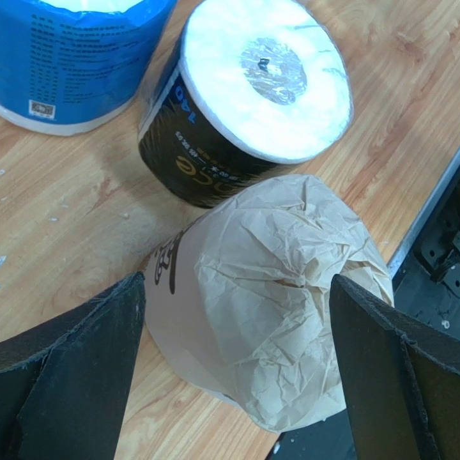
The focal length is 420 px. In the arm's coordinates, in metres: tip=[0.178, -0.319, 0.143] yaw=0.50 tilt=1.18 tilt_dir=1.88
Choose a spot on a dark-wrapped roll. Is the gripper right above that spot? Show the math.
Dark-wrapped roll: at (247, 100)
Spot straight below the gripper: (214, 293)
Error right in the image ~ 0.017 m
Error up in the image ~ 0.096 m
Image right, in the arm's axes = (cos(yaw), sin(yaw)) = (cos(0.50), sin(0.50)) = (0.878, 0.479)
Image up, in the arm's axes = (-sin(yaw), cos(yaw)) = (-0.479, 0.878)
Move = error right * image right + error up * image up = 0.017 * (0.878, 0.479) + 0.096 * (-0.479, 0.878) = (-0.031, 0.092) m
Goal = tip + move = (0.178, -0.319) + (-0.031, 0.092) = (0.147, -0.227) m
Length of the move = sqrt((-0.031)**2 + 0.092**2) = 0.097 m
Lined up (within 0.02 m)? 0.097 >= 0.02, so no
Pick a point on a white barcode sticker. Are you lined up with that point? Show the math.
White barcode sticker: at (42, 110)
Spot straight below the gripper: (214, 293)
Error right in the image ~ -0.076 m
Error up in the image ~ 0.103 m
Image right, in the arm's axes = (cos(yaw), sin(yaw)) = (cos(0.50), sin(0.50)) = (0.878, 0.479)
Image up, in the arm's axes = (-sin(yaw), cos(yaw)) = (-0.479, 0.878)
Move = error right * image right + error up * image up = -0.076 * (0.878, 0.479) + 0.103 * (-0.479, 0.878) = (-0.116, 0.054) m
Goal = tip + move = (0.178, -0.319) + (-0.116, 0.054) = (0.062, -0.265) m
Length of the move = sqrt((-0.116)**2 + 0.054**2) = 0.128 m
Lined up (within 0.02 m)? 0.128 >= 0.02, so no
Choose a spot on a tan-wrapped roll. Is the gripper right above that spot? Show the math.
Tan-wrapped roll: at (266, 298)
Spot straight below the gripper: (214, 293)
Error right in the image ~ 0.018 m
Error up in the image ~ -0.002 m
Image right, in the arm's axes = (cos(yaw), sin(yaw)) = (cos(0.50), sin(0.50)) = (0.878, 0.479)
Image up, in the arm's axes = (-sin(yaw), cos(yaw)) = (-0.479, 0.878)
Move = error right * image right + error up * image up = 0.018 * (0.878, 0.479) + (-0.002) * (-0.479, 0.878) = (0.017, 0.007) m
Goal = tip + move = (0.178, -0.319) + (0.017, 0.007) = (0.195, -0.312) m
Length of the move = sqrt(0.017**2 + 0.007**2) = 0.018 m
Lined up (within 0.02 m)? 0.018 < 0.02, so yes
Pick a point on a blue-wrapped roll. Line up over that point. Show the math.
Blue-wrapped roll: at (54, 58)
Spot straight below the gripper: (214, 293)
Error right in the image ~ -0.071 m
Error up in the image ~ 0.102 m
Image right, in the arm's axes = (cos(yaw), sin(yaw)) = (cos(0.50), sin(0.50)) = (0.878, 0.479)
Image up, in the arm's axes = (-sin(yaw), cos(yaw)) = (-0.479, 0.878)
Move = error right * image right + error up * image up = -0.071 * (0.878, 0.479) + 0.102 * (-0.479, 0.878) = (-0.111, 0.056) m
Goal = tip + move = (0.178, -0.319) + (-0.111, 0.056) = (0.067, -0.263) m
Length of the move = sqrt((-0.111)**2 + 0.056**2) = 0.124 m
Lined up to begin with (within 0.02 m)? 0.124 >= 0.02, so no
